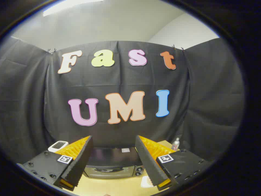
Q: Give me the difference in range between the point at x=83, y=99 and the small bottle at pixel x=175, y=144, the first being farther. Measure in metres. Format: JSON
A: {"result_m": 0.136}
Q: Which would the camera see as farther away: the point at x=101, y=131 or the toaster oven at pixel x=113, y=163? Format: JSON
A: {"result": "point at x=101, y=131"}
Q: Measure how far the toaster oven at pixel x=113, y=163 and the point at x=164, y=68 are from each other. Measure in metres. Format: JSON
A: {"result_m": 1.061}
Q: how far the small bottle at pixel x=175, y=144 from the point at x=55, y=107
Measure in metres. Format: JSON
A: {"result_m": 1.197}
Q: Determine whether the point at x=55, y=107 or the point at x=164, y=68 is closer to the camera. Format: JSON
A: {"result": "point at x=55, y=107"}
Q: Which has the larger distance to the camera, the point at x=160, y=56 or the point at x=112, y=98? Format: JSON
A: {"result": "point at x=160, y=56"}
Q: What's the camera depth reading for the point at x=98, y=80, in metres? Format: JSON
A: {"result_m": 0.755}
Q: If you measured straight from the point at x=160, y=56 to the point at x=112, y=98 with a ruler, what would you get, in metres? Format: JSON
A: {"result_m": 0.781}
